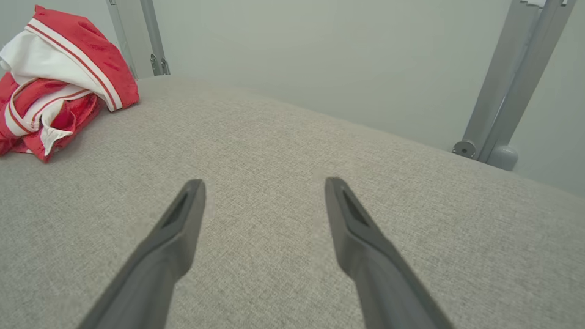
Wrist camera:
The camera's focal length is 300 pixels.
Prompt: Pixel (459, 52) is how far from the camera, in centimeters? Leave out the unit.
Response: 49.1

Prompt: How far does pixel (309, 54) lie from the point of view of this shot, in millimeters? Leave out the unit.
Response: 618

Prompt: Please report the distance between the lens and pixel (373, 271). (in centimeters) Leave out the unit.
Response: 7.7

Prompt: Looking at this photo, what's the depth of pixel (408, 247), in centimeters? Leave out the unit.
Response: 20.4

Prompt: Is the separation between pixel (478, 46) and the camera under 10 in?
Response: No

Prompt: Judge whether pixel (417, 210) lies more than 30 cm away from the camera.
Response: No

